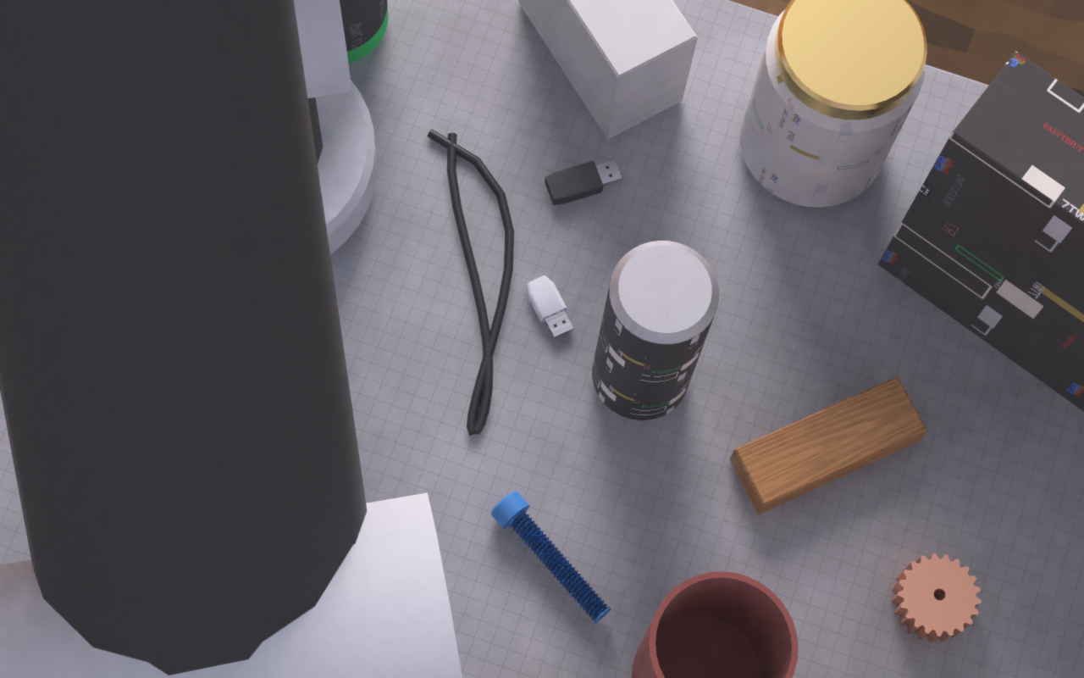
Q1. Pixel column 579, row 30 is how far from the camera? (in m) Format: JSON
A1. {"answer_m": 1.032}

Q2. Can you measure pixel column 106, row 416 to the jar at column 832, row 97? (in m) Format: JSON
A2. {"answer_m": 0.618}

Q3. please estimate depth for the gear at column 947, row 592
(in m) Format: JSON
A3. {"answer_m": 0.988}

